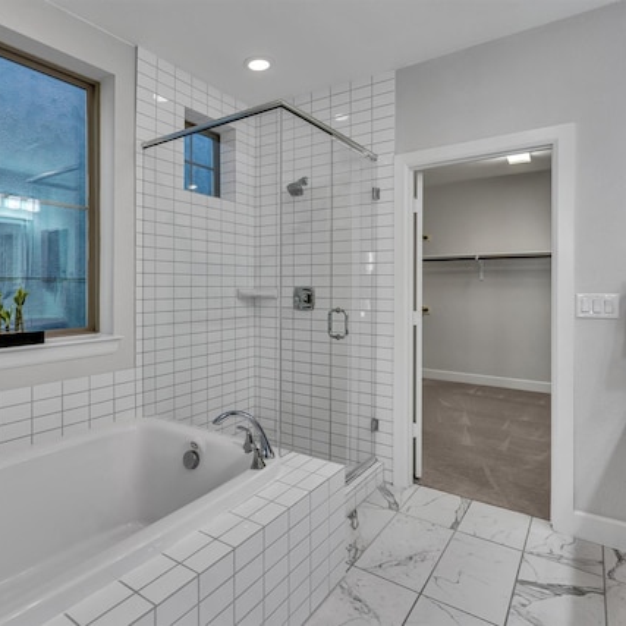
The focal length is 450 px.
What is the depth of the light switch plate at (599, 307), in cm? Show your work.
Endpoints: (575, 306), (619, 306)
Real span ≈ 21.0 cm
Span in pixels = 619 - 575 = 44 px
Depth = focal length · real span / span in pixels = 450 · 21.0 / 44 = 214.8 cm
